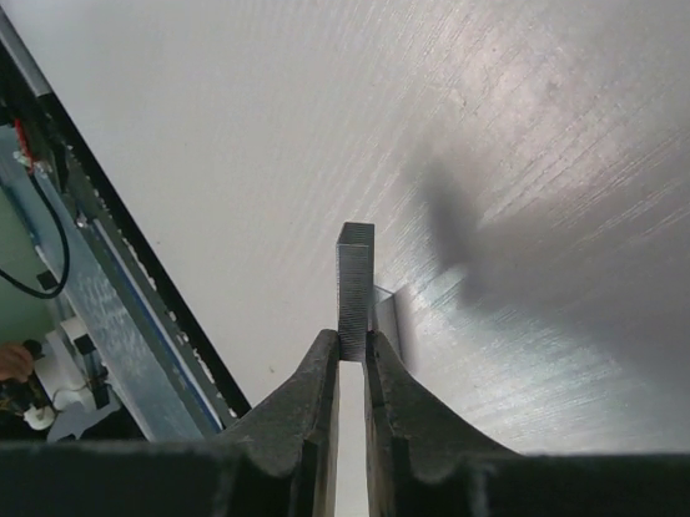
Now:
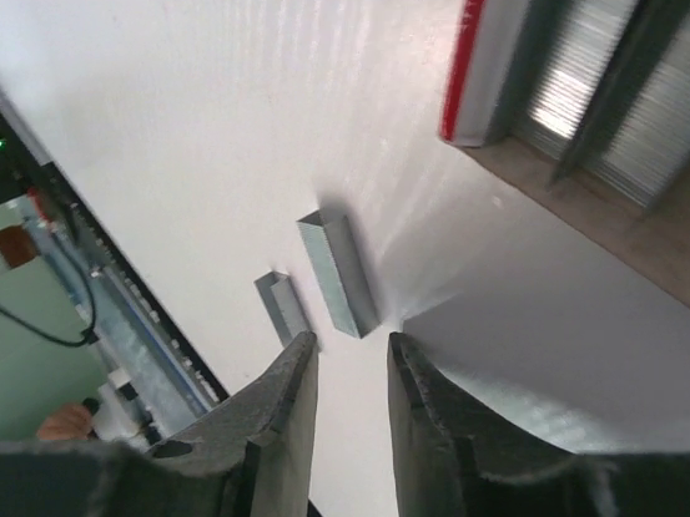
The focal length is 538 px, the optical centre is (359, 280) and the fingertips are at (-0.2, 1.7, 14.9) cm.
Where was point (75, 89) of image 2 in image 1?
[93, 14]
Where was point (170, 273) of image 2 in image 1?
[185, 245]
